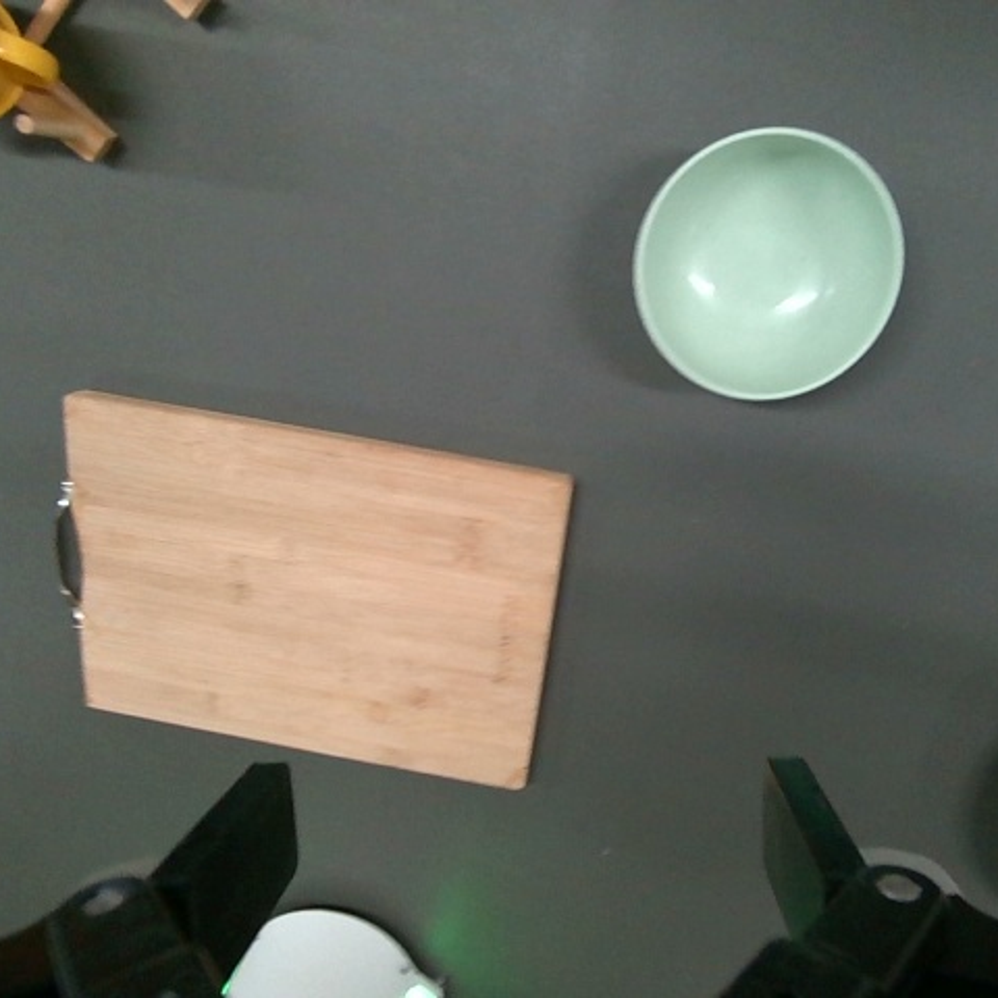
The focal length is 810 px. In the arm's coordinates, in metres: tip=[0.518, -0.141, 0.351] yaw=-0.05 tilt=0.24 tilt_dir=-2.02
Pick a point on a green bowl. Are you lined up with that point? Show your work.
Green bowl: at (768, 275)
Spot straight below the gripper: (618, 433)
Gap right in the picture ≈ 0.085 m
Gap up in the picture ≈ 0.093 m
Picture right, in the arm's axes = (cos(yaw), sin(yaw)) = (cos(-0.05), sin(-0.05)) = (0.999, -0.050)
Picture up, in the arm's axes = (-sin(yaw), cos(yaw)) = (0.050, 0.999)
Move = gap right · picture right + gap up · picture up = 0.085 · (0.999, -0.050) + 0.093 · (0.050, 0.999) = (0.090, 0.089) m
Goal = tip + move = (0.518, -0.141) + (0.090, 0.089) = (0.608, -0.052) m
Length of the move = √(0.090² + 0.089²) = 0.127 m
Lined up (within 0.02 m)? 0.127 ≥ 0.02, so no
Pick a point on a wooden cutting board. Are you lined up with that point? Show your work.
Wooden cutting board: at (314, 591)
Spot straight below the gripper: (618, 433)
Gap right in the picture ≈ -0.206 m
Gap up in the picture ≈ -0.106 m
Picture right, in the arm's axes = (cos(yaw), sin(yaw)) = (cos(-0.05), sin(-0.05)) = (0.999, -0.050)
Picture up, in the arm's axes = (-sin(yaw), cos(yaw)) = (0.050, 0.999)
Move = gap right · picture right + gap up · picture up = -0.206 · (0.999, -0.050) + (-0.106) · (0.050, 0.999) = (-0.211, -0.096) m
Goal = tip + move = (0.518, -0.141) + (-0.211, -0.096) = (0.307, -0.237) m
Length of the move = √((-0.211)² + (-0.096)²) = 0.232 m
Lined up (within 0.02 m)? 0.232 ≥ 0.02, so no
